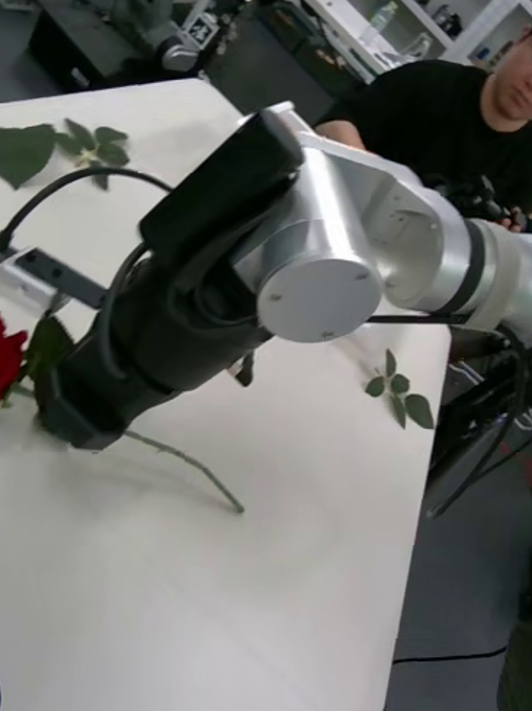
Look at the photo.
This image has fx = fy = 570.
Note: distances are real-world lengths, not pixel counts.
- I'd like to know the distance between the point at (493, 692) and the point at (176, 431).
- Approximately 70.2 in.
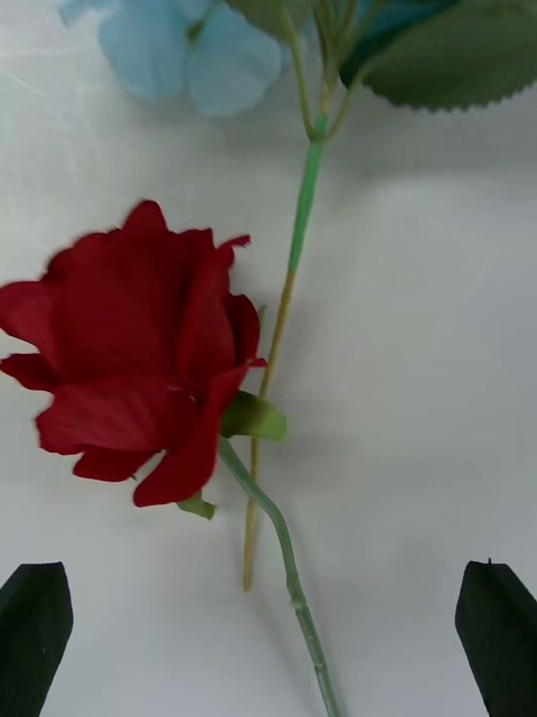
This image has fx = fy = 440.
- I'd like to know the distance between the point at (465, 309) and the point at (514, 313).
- Approximately 0.8 in.
